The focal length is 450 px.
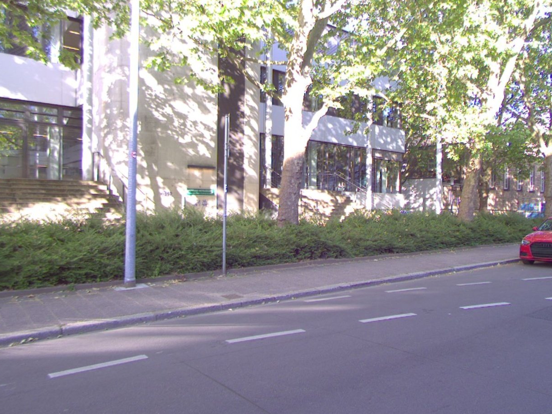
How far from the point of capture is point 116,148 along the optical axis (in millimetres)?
16674

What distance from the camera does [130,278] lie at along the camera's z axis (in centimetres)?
800

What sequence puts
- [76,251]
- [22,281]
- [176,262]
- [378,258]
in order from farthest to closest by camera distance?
[378,258]
[176,262]
[76,251]
[22,281]

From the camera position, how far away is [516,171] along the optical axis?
4673 centimetres

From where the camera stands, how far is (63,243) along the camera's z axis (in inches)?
335

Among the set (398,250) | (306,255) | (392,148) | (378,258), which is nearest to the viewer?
(306,255)

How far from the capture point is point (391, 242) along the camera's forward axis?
1312cm

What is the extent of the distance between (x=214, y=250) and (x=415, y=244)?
7.05 metres

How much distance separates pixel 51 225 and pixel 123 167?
824cm

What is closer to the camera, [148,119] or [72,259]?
[72,259]

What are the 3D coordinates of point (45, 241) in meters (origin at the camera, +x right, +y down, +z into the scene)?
(-4.05, 0.59, 7.99)

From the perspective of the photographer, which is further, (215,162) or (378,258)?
(215,162)

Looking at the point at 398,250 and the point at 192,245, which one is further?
the point at 398,250

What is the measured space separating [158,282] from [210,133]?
10.8m

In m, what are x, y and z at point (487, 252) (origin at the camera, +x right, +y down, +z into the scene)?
(6.86, 1.42, 14.44)

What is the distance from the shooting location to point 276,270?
985 centimetres

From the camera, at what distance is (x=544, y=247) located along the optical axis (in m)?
12.2

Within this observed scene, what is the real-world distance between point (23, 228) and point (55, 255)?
116 cm

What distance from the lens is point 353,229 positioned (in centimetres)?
1308

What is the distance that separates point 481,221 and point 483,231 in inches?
33.3

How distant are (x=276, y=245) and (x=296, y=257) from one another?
617 mm

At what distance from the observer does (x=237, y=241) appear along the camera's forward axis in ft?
33.2

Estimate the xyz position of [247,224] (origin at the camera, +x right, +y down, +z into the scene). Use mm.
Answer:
(-681, 414, 11055)
